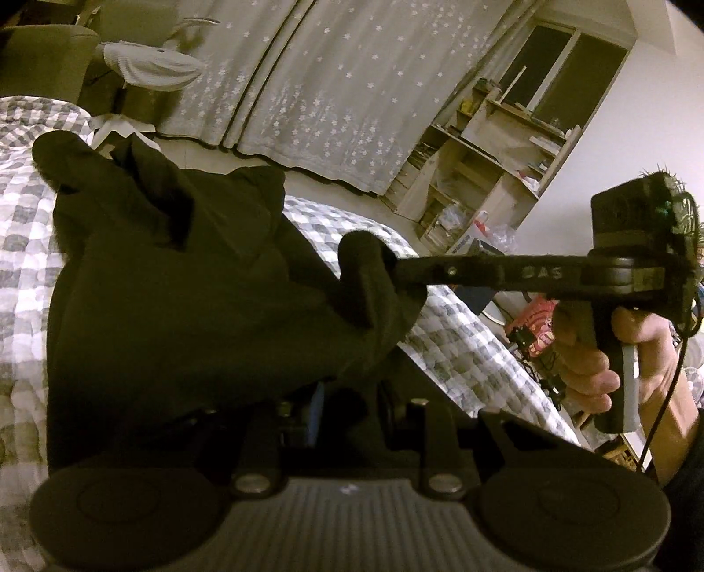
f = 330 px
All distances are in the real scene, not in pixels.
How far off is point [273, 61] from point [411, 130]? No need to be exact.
3 feet.
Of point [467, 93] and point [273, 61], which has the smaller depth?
Point [273, 61].
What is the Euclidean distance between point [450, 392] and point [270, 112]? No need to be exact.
6 feet.
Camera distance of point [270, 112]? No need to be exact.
5 feet.
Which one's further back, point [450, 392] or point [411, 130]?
Point [411, 130].
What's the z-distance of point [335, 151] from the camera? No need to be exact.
6 feet.
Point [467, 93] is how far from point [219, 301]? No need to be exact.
9 feet.
